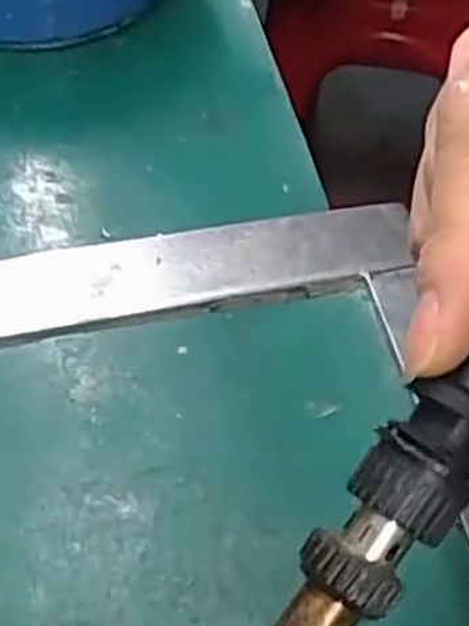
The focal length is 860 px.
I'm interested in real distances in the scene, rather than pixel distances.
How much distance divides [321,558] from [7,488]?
138 mm

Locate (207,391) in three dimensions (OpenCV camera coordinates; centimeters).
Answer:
(-0.9, 2.6, 27.8)

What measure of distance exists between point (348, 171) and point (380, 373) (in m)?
1.31

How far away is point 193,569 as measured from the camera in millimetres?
240

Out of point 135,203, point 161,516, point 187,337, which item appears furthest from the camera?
point 135,203

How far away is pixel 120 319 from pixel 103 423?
3.8cm

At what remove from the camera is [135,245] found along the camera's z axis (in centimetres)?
30.3

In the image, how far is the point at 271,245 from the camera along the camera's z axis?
12.05 inches

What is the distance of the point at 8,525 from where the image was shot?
9.74 inches

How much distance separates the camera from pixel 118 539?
0.806 ft

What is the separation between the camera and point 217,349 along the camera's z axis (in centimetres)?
28.7

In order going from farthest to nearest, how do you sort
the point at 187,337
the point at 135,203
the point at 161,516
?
the point at 135,203
the point at 187,337
the point at 161,516

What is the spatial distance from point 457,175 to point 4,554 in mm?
168

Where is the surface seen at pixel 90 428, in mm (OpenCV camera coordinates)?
(-45, 37, 269)

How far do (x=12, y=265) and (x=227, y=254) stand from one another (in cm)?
7.3

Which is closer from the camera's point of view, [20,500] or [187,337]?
[20,500]

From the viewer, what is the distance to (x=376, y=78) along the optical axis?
1.48m

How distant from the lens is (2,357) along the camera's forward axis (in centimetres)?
28.2

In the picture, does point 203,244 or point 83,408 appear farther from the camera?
point 203,244

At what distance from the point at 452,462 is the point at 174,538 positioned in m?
0.12

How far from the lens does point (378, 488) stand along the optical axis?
143 mm

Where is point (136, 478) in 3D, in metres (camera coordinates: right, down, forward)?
(-0.030, 0.050, 0.258)
